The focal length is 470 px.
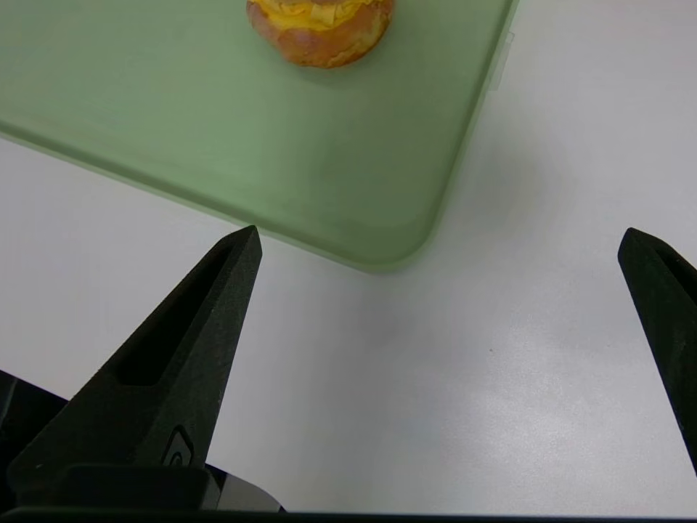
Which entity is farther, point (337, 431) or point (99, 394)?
point (337, 431)

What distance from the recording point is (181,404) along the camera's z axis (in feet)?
0.257

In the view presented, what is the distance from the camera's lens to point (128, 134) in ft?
0.953

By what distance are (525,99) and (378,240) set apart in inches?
4.17

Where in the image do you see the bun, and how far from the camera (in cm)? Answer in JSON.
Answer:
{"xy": [320, 30], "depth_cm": 22.2}

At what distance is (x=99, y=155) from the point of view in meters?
0.296

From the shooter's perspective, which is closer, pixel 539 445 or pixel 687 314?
pixel 687 314

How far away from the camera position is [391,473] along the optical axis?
260mm

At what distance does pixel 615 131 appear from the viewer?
0.225m

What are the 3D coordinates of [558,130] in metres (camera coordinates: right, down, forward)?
(0.108, -0.068, 0.232)

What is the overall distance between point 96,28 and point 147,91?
0.050 meters

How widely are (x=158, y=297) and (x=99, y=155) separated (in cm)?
9.1

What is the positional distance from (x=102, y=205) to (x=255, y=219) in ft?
0.323

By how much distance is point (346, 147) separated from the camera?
259 millimetres

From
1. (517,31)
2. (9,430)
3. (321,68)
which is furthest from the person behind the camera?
(9,430)

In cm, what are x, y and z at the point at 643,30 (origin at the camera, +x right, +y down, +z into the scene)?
(14.8, -11.6, 22.0)

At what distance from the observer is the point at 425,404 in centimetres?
25.4

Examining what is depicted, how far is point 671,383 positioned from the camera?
0.288 feet
